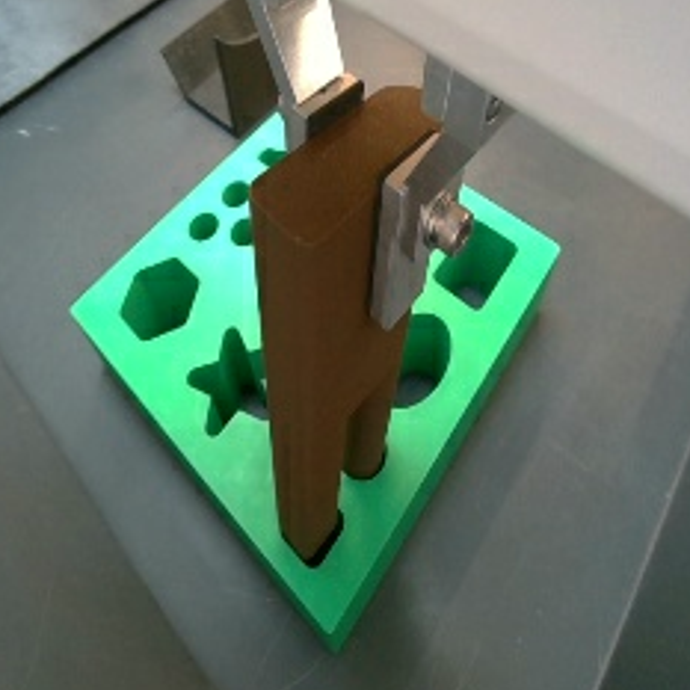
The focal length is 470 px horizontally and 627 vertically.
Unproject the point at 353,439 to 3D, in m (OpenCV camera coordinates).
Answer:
(0.004, 0.034, 0.222)

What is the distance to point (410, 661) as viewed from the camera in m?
0.249

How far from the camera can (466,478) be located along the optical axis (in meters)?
0.293

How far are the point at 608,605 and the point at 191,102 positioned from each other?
18.88 inches

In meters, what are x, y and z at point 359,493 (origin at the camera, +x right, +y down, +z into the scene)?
(0.008, 0.057, 0.239)

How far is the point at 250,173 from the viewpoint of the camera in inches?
13.81

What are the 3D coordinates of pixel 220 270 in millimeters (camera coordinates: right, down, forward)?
(-83, -37, 309)

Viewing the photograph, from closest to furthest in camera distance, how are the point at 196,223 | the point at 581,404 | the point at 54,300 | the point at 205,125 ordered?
the point at 581,404, the point at 196,223, the point at 54,300, the point at 205,125

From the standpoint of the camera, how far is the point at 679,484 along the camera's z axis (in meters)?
0.286

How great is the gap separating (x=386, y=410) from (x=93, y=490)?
0.211 m

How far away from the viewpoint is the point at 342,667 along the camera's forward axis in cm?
24.9

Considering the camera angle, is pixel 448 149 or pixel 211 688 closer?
pixel 448 149

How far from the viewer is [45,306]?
0.368 metres

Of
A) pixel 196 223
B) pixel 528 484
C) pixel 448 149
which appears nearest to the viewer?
pixel 448 149

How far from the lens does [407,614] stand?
0.853ft

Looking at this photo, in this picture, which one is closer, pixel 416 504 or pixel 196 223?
pixel 416 504

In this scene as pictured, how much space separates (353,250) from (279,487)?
103 mm

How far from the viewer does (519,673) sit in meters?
0.245

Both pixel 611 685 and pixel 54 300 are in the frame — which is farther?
pixel 54 300

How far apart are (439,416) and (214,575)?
0.150 m

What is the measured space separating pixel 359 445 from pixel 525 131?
0.324 metres

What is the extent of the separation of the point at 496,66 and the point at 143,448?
0.981 feet

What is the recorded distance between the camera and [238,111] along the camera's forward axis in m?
0.439
